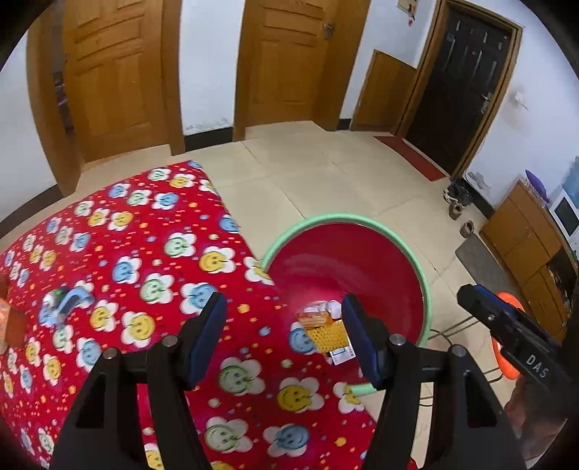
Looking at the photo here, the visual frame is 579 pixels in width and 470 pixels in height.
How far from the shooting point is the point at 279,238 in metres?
0.299

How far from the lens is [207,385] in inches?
5.90

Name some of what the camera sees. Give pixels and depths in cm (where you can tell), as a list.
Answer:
- wooden cabinet [524, 231]
- red smiley-flower cloth [137, 253]: 21.7 cm

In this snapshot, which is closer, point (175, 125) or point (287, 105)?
point (175, 125)

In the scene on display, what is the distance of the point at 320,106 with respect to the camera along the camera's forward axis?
5.763ft

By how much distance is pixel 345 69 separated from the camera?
4.489 ft

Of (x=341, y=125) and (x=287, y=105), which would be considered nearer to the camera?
(x=287, y=105)

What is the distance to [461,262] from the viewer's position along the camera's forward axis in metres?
1.054

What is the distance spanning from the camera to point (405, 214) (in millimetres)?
1239

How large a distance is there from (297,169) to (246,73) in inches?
28.48

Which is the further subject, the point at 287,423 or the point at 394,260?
the point at 394,260

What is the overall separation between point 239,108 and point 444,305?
167.0 centimetres

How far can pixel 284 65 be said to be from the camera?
134.1cm

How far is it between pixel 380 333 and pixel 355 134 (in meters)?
2.191

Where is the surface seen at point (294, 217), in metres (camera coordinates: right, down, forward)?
(0.038, -0.107, 1.070)

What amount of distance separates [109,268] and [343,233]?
0.325 m

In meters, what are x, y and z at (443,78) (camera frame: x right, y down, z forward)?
(1.612, -1.655, 1.400)

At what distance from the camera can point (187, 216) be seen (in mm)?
263
